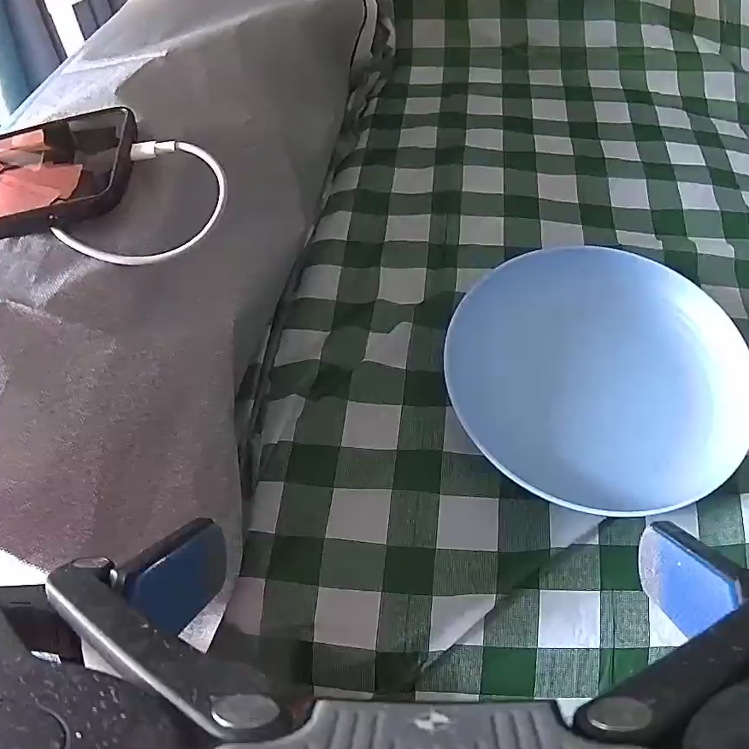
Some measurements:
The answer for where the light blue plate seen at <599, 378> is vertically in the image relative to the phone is down.
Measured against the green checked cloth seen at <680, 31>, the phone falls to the left in the image.
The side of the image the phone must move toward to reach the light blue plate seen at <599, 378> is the right.
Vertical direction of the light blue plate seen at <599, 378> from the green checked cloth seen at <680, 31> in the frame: down
